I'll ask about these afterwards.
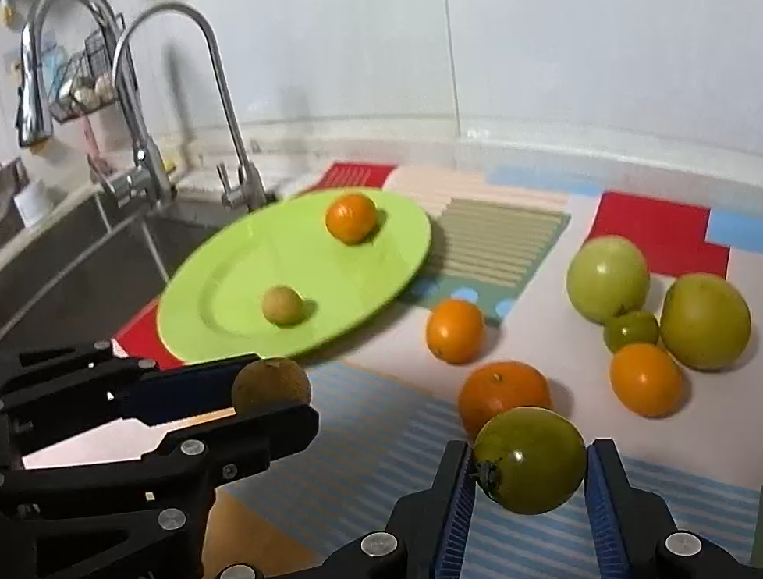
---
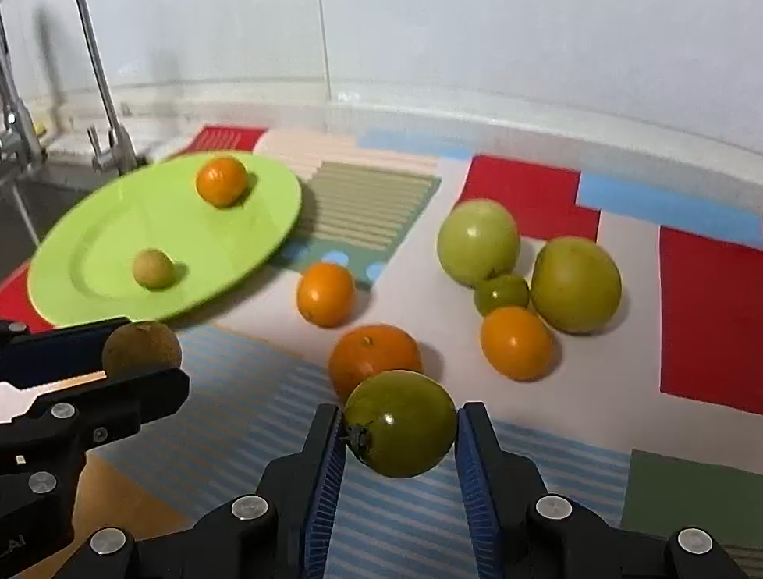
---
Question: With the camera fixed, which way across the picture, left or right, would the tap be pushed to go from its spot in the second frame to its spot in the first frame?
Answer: right

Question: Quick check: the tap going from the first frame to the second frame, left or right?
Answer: left

